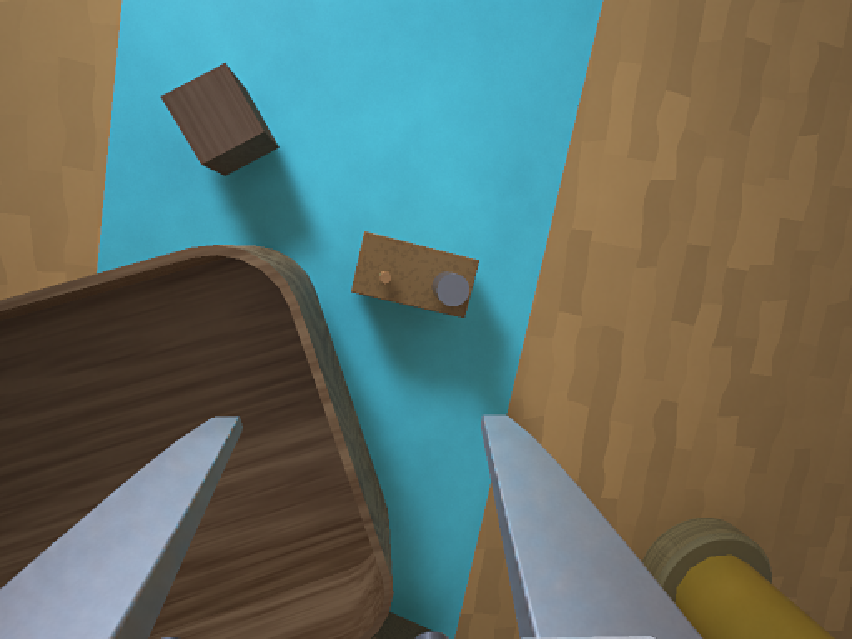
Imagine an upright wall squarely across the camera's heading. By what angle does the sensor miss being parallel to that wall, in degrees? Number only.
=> 79
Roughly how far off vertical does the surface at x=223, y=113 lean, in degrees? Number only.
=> 90
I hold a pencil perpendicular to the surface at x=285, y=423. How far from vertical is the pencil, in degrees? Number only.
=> 0
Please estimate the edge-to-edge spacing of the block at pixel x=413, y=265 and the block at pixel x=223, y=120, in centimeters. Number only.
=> 6.5
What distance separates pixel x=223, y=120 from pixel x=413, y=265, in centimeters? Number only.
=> 11.2
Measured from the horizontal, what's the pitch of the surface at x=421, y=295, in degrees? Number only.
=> 0
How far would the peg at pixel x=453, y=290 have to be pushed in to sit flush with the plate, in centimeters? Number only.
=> 1.9
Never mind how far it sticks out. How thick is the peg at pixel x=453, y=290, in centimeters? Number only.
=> 1.6
